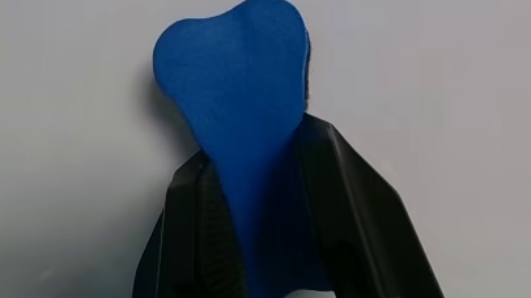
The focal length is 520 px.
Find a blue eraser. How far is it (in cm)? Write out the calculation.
Location: (232, 67)
Edges: (219, 16), (305, 288)
Apparent size = √((305 - 219)² + (288 - 16)²) = 285 px
Physical size ≈ 7.4 cm
Distance from the camera = focal length · physical size / apparent size = 520 · 7.4 / 285 = 13.5 cm
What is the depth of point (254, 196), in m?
0.133
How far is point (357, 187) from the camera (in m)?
0.099
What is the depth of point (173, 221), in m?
0.107
